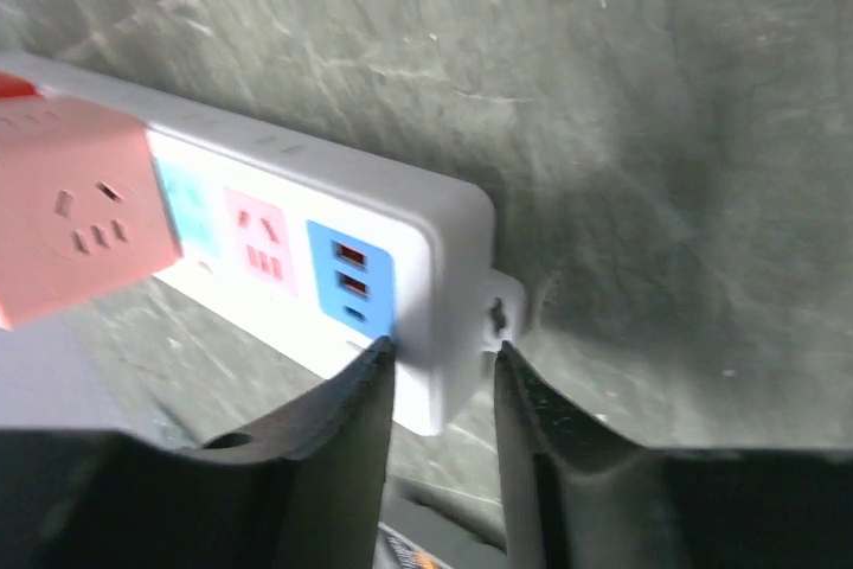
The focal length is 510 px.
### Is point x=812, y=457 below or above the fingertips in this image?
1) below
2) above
1) below

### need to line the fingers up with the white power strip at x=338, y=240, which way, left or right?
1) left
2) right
1) left

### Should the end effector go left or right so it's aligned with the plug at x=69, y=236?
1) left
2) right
1) left

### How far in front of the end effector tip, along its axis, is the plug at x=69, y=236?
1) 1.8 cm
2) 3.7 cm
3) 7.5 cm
2) 3.7 cm

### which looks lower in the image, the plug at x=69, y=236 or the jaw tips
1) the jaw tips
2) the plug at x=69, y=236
1) the jaw tips

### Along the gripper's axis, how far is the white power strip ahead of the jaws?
1.8 cm

